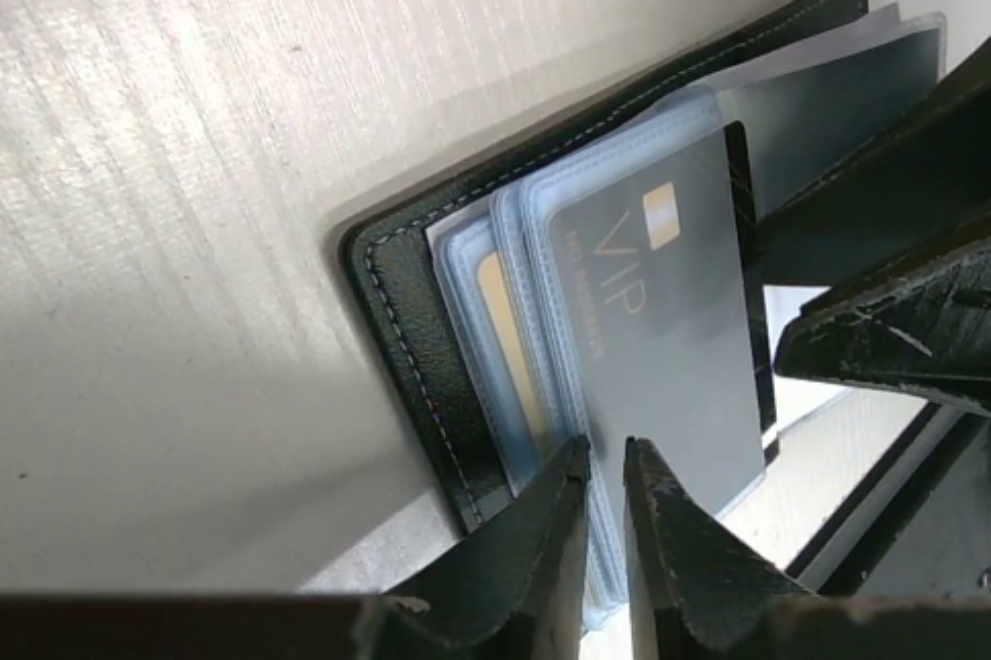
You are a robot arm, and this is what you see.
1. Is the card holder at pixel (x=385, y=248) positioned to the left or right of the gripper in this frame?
left
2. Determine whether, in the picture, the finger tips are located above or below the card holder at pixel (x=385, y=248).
below
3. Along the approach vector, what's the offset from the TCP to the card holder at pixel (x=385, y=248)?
about 0.8 centimeters
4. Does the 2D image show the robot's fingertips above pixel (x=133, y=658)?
yes
